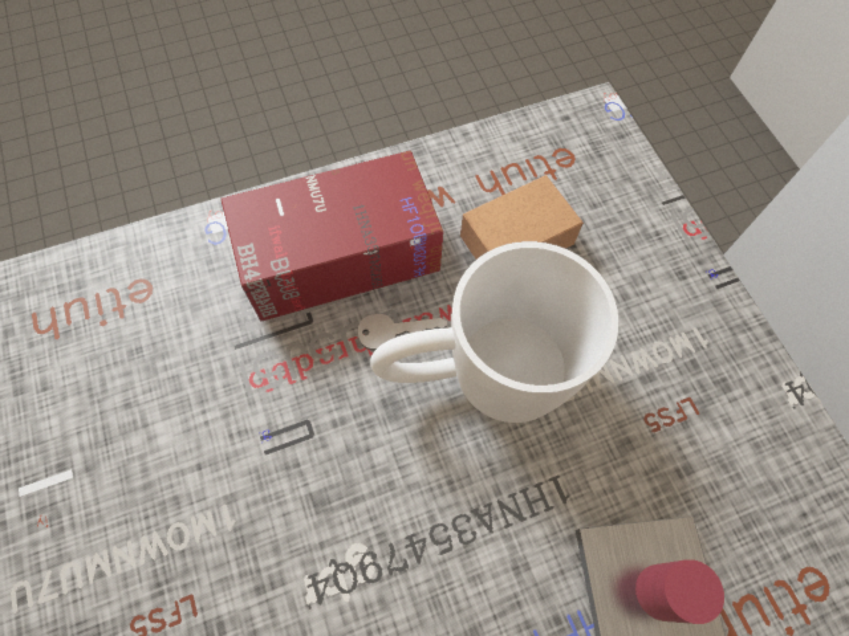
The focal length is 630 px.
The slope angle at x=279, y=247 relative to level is 0 deg.
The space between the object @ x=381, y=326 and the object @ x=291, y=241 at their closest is 16 mm.
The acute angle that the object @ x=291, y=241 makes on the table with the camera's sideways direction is 18 deg.
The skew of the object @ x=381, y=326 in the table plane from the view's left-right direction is 8 deg.
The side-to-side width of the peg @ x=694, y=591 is 24 mm.
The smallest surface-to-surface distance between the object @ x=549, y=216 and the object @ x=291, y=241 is 19 mm.
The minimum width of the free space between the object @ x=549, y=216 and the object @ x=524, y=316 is 17 mm.
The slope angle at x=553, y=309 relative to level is 84 deg.
